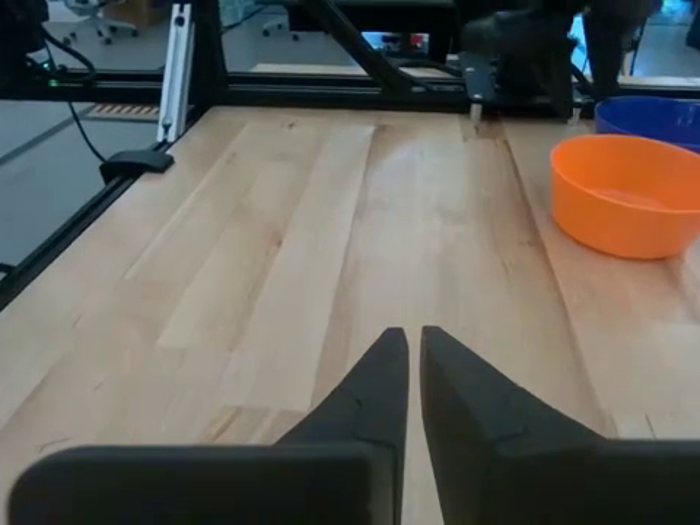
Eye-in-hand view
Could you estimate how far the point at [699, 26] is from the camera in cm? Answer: 348.0 centimeters.
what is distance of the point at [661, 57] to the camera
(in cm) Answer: 330.6 centimeters.
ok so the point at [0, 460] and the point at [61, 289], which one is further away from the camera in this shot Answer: The point at [61, 289].
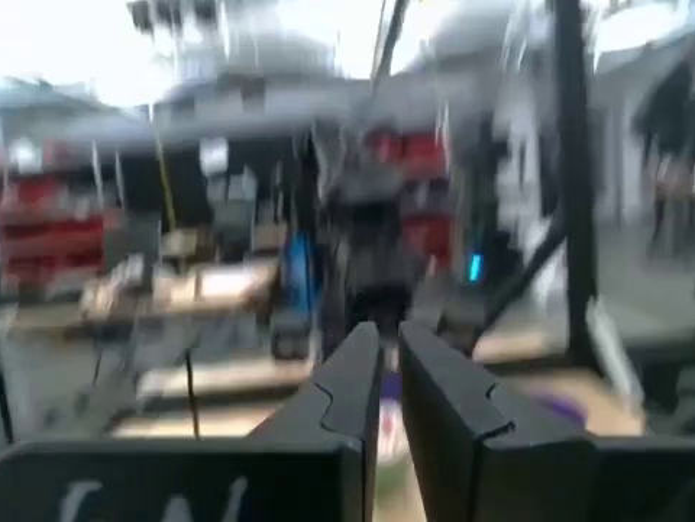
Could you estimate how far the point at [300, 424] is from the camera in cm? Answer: 6.2 centimeters.
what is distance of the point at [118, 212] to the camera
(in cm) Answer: 386.9 centimeters.
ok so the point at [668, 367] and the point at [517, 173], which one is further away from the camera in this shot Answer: The point at [517, 173].
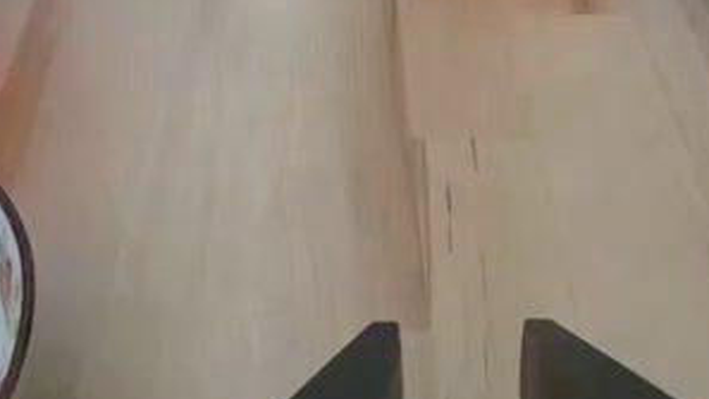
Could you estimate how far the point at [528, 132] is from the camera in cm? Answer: 25.7 centimeters.
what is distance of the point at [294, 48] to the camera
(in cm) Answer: 28.3 centimeters.
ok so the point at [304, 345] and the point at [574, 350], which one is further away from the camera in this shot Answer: The point at [304, 345].
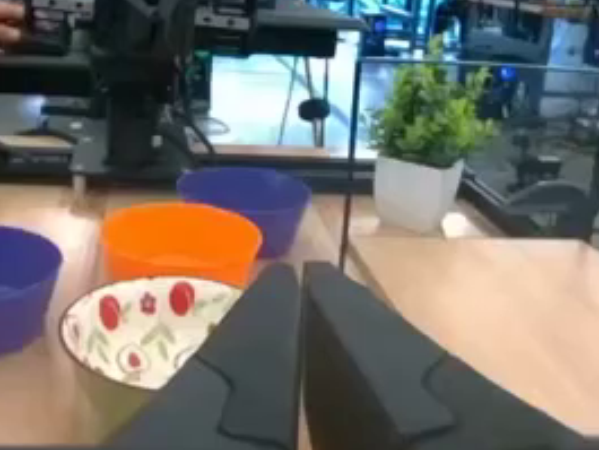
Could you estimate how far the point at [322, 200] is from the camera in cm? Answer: 75.4 centimeters.
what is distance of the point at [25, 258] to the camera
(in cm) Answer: 49.4 centimeters.
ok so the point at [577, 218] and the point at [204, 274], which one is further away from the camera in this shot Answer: The point at [577, 218].
